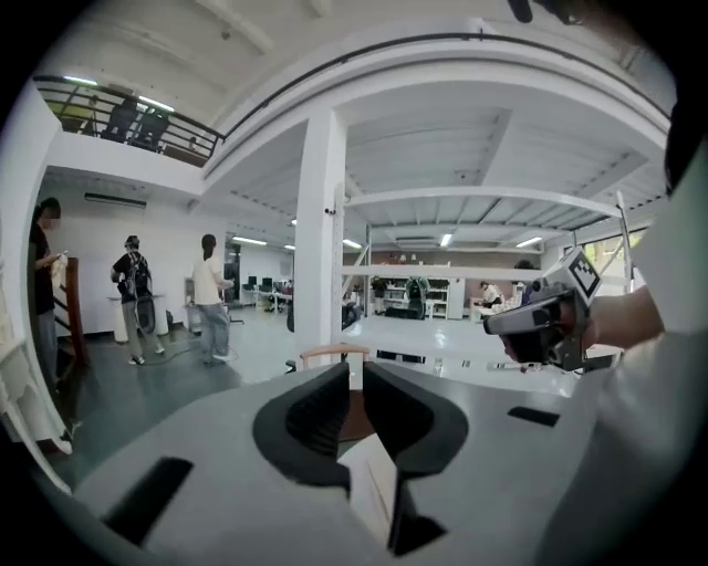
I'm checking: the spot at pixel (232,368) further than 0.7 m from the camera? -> Yes
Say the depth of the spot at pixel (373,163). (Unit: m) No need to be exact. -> 2.0 m
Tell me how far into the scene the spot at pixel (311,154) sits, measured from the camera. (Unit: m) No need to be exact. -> 1.0 m
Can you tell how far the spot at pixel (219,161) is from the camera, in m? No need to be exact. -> 1.6 m
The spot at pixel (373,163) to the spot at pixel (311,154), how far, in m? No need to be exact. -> 1.4 m
